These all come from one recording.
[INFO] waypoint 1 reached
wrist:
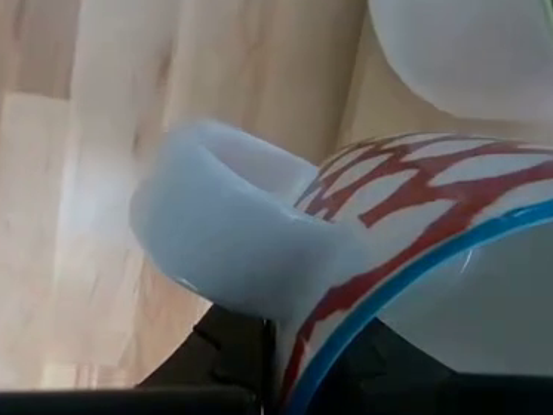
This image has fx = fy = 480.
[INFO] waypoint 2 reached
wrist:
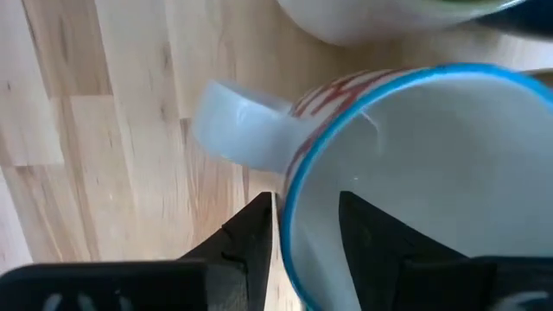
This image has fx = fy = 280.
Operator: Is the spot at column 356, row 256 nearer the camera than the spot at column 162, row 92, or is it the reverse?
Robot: the spot at column 356, row 256
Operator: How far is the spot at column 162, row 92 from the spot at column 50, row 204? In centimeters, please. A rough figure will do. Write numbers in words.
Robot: thirteen centimetres
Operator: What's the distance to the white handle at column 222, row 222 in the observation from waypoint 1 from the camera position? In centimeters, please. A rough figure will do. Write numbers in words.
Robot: ten centimetres
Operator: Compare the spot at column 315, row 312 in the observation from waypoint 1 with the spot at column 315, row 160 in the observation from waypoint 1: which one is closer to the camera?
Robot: the spot at column 315, row 312 in the observation from waypoint 1
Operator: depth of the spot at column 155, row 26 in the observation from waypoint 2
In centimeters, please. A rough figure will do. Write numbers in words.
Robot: nineteen centimetres
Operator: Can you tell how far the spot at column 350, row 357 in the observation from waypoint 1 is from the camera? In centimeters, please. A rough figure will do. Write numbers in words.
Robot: seven centimetres
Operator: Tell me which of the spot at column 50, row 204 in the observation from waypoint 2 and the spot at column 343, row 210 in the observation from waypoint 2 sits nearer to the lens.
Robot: the spot at column 343, row 210 in the observation from waypoint 2
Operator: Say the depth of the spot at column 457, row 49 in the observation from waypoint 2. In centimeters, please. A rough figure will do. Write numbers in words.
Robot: twenty-one centimetres
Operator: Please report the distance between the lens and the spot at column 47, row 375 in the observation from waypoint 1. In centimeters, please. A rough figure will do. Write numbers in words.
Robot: twenty-five centimetres
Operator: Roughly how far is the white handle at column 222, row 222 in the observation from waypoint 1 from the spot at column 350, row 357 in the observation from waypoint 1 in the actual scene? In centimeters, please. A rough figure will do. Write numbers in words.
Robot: four centimetres
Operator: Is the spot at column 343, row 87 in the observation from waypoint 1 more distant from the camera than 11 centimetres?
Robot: yes
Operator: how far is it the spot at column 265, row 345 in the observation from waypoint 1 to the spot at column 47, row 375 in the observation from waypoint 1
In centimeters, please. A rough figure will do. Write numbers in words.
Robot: twenty-two centimetres
